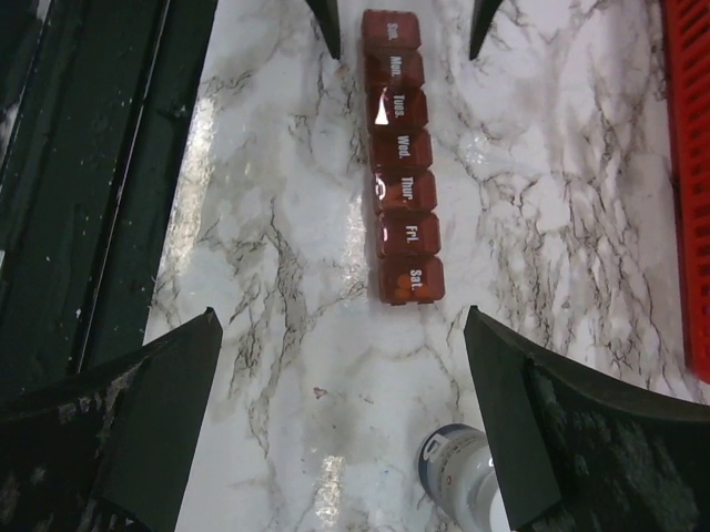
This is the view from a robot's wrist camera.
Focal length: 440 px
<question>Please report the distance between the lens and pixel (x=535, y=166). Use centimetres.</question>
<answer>32.3 cm</answer>
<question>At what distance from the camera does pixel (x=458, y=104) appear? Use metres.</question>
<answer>0.320 m</answer>
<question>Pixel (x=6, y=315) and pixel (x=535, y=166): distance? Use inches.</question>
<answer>14.0 in</answer>
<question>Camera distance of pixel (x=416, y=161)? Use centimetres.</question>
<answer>28.0 cm</answer>
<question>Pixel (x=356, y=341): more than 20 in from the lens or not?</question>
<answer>No</answer>
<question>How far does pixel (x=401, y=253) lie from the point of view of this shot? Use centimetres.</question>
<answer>26.9 cm</answer>
